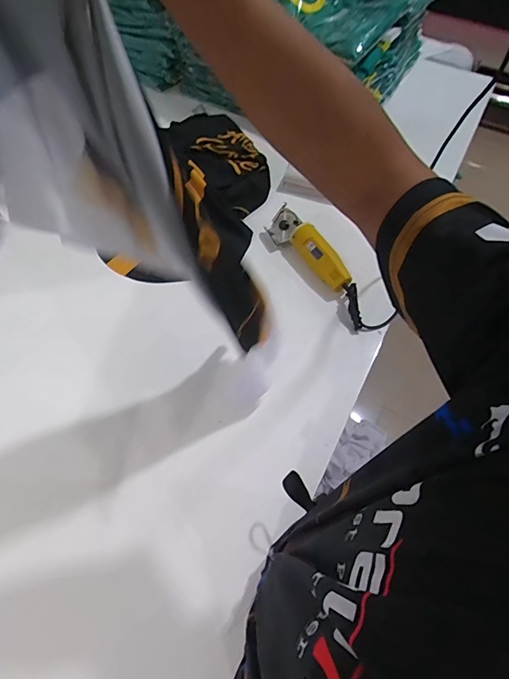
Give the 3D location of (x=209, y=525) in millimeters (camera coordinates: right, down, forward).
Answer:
(-73, 299, 652)

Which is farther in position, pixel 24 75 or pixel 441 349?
pixel 24 75

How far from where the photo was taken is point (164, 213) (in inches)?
17.13

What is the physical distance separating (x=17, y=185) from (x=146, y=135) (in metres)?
0.125

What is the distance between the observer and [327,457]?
2.296 ft

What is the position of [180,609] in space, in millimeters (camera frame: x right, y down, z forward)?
(-107, 392, 590)

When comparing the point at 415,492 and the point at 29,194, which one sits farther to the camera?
the point at 29,194

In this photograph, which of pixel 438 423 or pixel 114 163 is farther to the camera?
pixel 114 163

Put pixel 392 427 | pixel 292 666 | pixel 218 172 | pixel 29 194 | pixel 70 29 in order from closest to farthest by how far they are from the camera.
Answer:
pixel 292 666 → pixel 70 29 → pixel 29 194 → pixel 218 172 → pixel 392 427

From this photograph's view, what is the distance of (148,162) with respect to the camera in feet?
1.293

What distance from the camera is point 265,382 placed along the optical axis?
2.383 feet

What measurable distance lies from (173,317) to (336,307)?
339mm

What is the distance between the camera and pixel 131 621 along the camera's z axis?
579 mm

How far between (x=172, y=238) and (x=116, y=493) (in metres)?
0.426

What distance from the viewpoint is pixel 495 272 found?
26.4 centimetres

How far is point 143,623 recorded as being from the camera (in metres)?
0.580

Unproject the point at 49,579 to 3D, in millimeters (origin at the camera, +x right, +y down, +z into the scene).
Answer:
(-289, 338, 572)

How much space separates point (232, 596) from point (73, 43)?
0.691 metres

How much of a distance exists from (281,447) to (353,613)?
1.482 ft

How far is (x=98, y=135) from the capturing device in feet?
1.232

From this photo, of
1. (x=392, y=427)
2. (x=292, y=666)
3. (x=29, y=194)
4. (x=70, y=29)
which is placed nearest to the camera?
(x=292, y=666)

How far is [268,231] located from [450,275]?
28.05 inches

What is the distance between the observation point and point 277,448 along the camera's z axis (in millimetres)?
697
